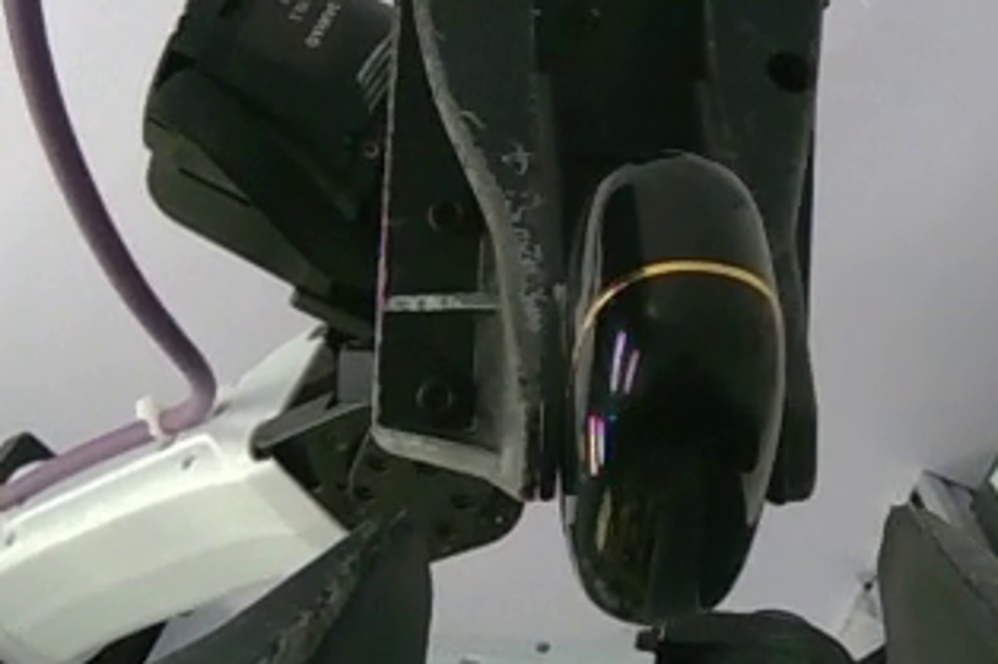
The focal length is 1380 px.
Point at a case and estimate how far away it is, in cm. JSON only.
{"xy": [672, 411], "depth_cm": 14.1}
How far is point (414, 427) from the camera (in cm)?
21.3
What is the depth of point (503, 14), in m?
0.210
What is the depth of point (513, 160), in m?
0.192
